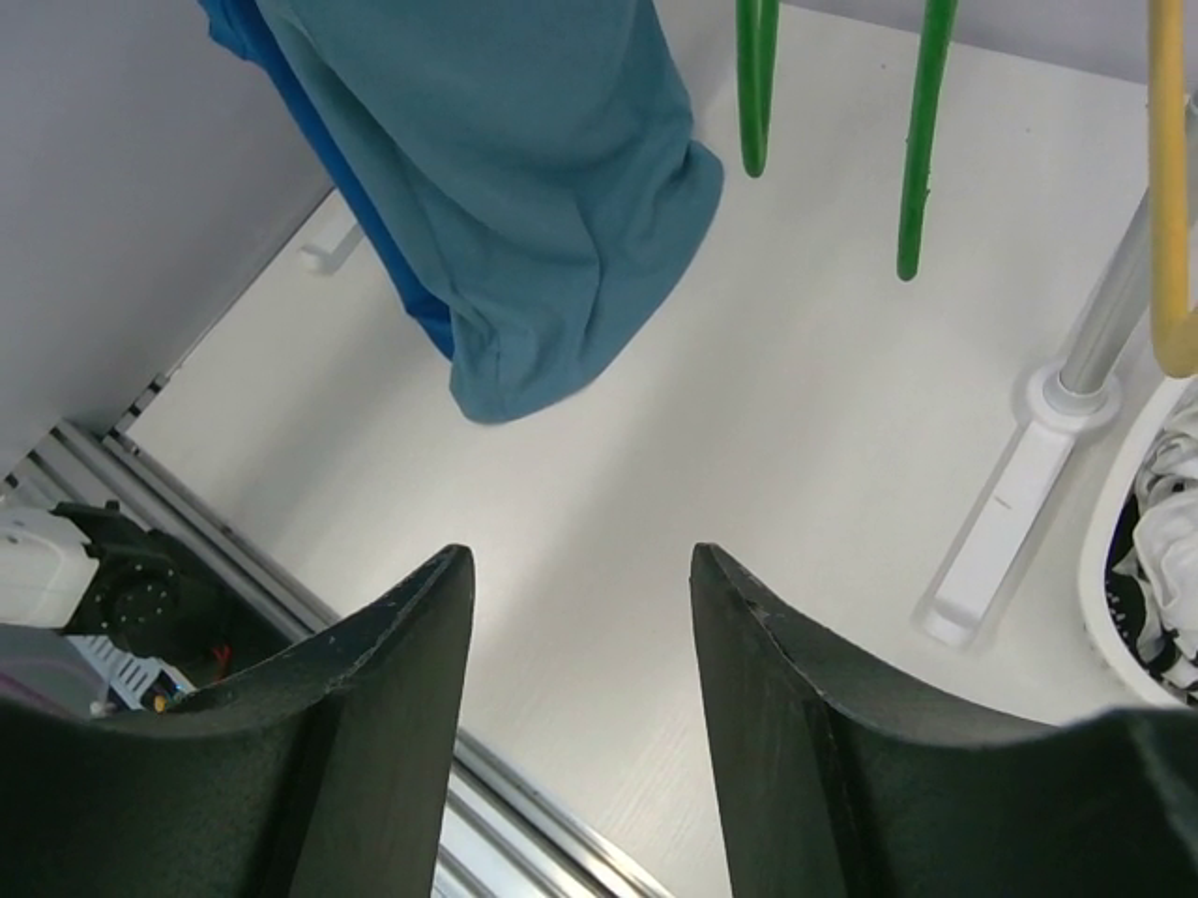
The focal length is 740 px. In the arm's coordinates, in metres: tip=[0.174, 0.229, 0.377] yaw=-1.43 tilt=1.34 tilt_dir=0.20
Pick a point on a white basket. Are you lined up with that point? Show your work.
White basket: at (1092, 571)
Where the gripper would land if lowered straight down: (723, 731)
Gap right in the image ≈ 0.202 m
Gap up in the image ≈ 0.064 m
Image right, in the arm's axes = (cos(yaw), sin(yaw)) = (cos(-1.43), sin(-1.43)) = (0.140, -0.990)
Image up, in the arm's axes = (-sin(yaw), cos(yaw)) = (0.990, 0.140)
Move = gap right · image right + gap up · image up = 0.202 · (0.140, -0.990) + 0.064 · (0.990, 0.140) = (0.092, -0.191) m
New position = tip + move = (0.174, 0.229) + (0.092, -0.191) = (0.266, 0.038) m
Length of the move = √(0.092² + (-0.191)²) = 0.212 m
Lined up (within 0.02 m)? 0.212 ≥ 0.02, so no
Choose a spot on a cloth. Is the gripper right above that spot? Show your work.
Cloth: at (513, 131)
Where the gripper would land if lowered straight down: (723, 731)
Gap right in the image ≈ -0.104 m
Gap up in the image ≈ 0.383 m
Image right, in the arm's axes = (cos(yaw), sin(yaw)) = (cos(-1.43), sin(-1.43)) = (0.140, -0.990)
Image up, in the arm's axes = (-sin(yaw), cos(yaw)) = (0.990, 0.140)
Move = gap right · image right + gap up · image up = -0.104 · (0.140, -0.990) + 0.383 · (0.990, 0.140) = (0.365, 0.157) m
New position = tip + move = (0.174, 0.229) + (0.365, 0.157) = (0.539, 0.386) m
Length of the move = √(0.365² + 0.157²) = 0.397 m
Lined up (within 0.02 m)? 0.397 ≥ 0.02, so no
